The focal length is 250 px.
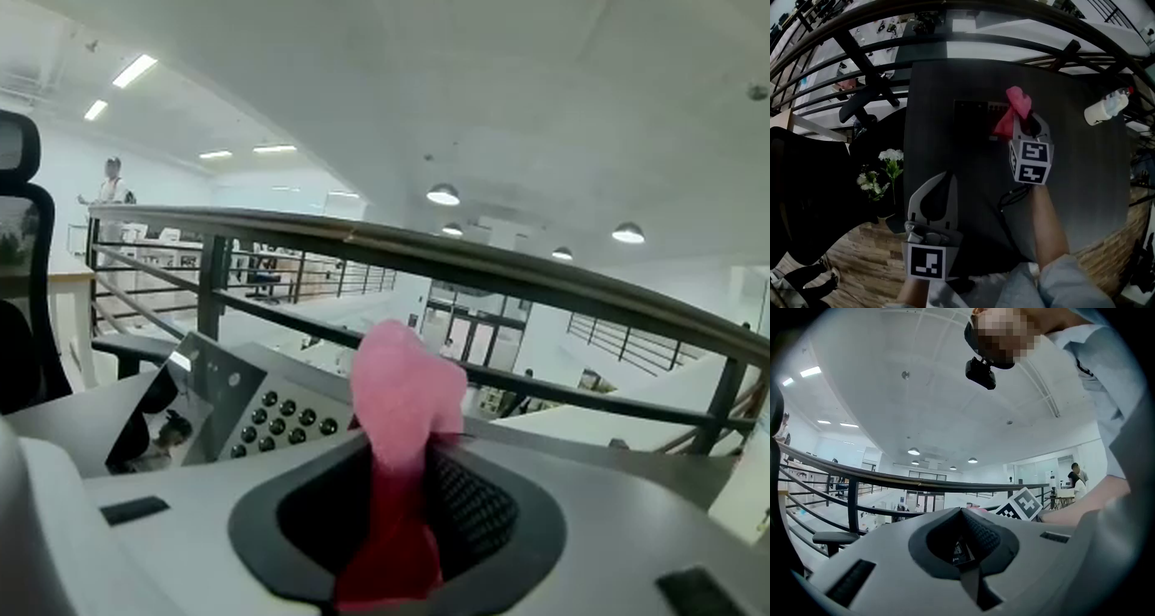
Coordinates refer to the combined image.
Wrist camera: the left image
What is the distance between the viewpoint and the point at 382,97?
3091 millimetres

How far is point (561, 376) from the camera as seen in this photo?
21.847ft

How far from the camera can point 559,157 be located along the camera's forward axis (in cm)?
314.9

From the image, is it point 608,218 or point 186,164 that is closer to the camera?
point 608,218

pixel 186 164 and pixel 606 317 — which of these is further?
pixel 186 164

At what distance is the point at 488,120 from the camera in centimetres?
300.8

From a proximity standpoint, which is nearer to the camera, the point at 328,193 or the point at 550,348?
the point at 328,193

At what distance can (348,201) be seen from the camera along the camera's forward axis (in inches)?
218.77

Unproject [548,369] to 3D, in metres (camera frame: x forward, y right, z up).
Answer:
(6.887, 5.147, -1.957)

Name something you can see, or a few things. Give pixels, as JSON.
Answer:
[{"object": "cloth", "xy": [400, 443]}]

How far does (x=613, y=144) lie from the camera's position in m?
2.376

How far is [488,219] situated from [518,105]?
327.2 cm

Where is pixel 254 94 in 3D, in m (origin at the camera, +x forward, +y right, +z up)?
(1.773, -1.233, 1.968)

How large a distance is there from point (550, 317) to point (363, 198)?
21.444ft

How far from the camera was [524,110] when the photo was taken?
8.478 feet

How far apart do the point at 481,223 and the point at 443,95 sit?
11.331ft

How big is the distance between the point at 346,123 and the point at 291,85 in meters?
1.130

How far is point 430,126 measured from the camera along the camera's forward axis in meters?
3.526
